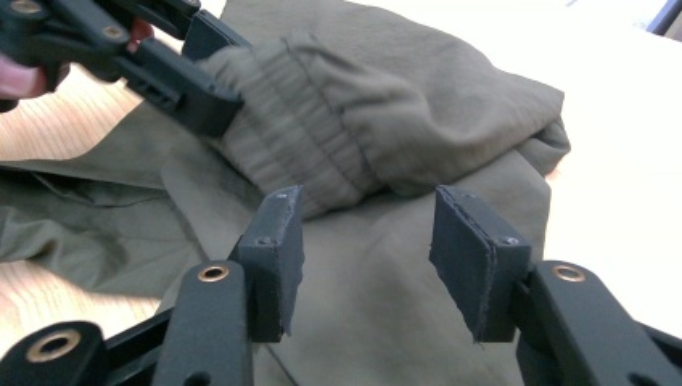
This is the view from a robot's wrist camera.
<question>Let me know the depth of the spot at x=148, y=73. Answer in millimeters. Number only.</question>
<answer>117</answer>
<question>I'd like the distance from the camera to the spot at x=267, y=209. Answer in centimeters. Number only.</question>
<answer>8.0</answer>
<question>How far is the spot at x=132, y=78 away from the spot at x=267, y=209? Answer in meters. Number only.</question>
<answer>0.082</answer>
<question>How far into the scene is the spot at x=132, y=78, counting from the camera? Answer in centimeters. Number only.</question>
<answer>12.1</answer>
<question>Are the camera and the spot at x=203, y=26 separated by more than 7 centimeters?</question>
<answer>yes</answer>
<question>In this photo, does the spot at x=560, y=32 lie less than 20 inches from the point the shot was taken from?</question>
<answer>yes</answer>
